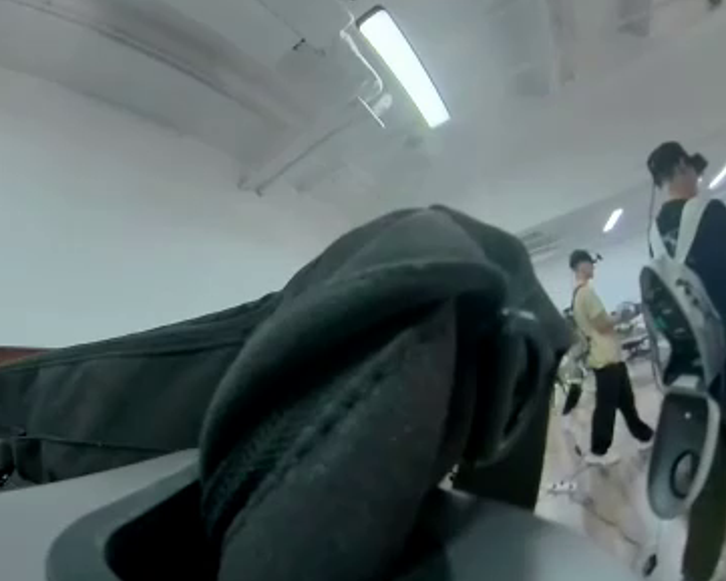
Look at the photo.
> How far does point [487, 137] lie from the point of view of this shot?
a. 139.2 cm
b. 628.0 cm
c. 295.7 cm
c
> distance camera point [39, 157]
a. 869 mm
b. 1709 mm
a
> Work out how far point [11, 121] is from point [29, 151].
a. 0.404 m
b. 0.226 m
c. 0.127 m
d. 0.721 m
b
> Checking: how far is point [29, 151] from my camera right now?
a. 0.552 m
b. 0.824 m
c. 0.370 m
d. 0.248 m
b
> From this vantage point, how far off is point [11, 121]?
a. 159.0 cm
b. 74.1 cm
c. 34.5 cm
b
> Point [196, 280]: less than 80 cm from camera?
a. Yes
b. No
b
